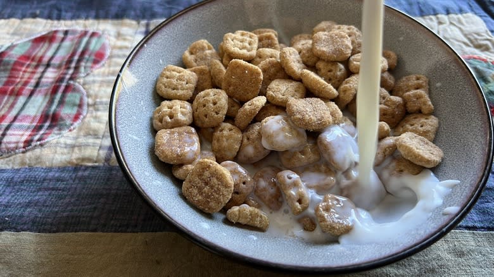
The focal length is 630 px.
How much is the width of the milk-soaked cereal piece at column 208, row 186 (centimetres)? 2.0 centimetres
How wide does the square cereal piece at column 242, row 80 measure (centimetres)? 1.8 centimetres
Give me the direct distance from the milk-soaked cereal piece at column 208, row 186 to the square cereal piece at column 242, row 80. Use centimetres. 5.1 centimetres
